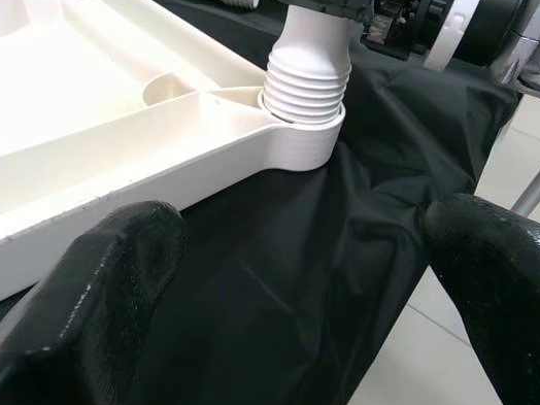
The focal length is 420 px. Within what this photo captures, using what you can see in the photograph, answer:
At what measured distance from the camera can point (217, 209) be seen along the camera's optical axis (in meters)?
0.203

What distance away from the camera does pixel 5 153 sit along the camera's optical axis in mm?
164

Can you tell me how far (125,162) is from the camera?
19.8 cm

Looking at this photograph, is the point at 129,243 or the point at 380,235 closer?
the point at 129,243

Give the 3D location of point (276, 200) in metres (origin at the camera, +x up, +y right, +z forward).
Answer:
(0.001, 0.004, 0.212)

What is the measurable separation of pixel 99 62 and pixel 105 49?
12 millimetres

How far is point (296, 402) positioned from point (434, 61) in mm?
143

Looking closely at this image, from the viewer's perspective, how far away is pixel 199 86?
24.3 cm

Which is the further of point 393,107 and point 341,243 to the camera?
point 393,107

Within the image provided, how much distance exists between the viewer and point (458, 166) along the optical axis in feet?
0.836

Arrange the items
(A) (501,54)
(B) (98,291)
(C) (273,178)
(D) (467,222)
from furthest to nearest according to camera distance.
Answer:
(C) (273,178)
(A) (501,54)
(D) (467,222)
(B) (98,291)

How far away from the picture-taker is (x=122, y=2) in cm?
28.5

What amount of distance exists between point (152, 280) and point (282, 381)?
0.084 m

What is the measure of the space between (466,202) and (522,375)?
0.113 ft

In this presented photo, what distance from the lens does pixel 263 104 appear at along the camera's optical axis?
21.4 centimetres

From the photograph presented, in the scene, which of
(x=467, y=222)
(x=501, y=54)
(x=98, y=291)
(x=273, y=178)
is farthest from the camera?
(x=273, y=178)

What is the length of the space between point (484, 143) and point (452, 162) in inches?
1.65

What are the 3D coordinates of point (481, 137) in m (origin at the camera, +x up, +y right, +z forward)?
(0.043, 0.142, 0.281)

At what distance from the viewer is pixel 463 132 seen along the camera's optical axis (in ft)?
0.912

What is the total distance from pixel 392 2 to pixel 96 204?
0.134 m

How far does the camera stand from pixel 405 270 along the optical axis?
19.1 cm

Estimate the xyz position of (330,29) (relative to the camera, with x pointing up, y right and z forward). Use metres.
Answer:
(0.076, 0.027, 0.184)

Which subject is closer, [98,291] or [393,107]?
[98,291]
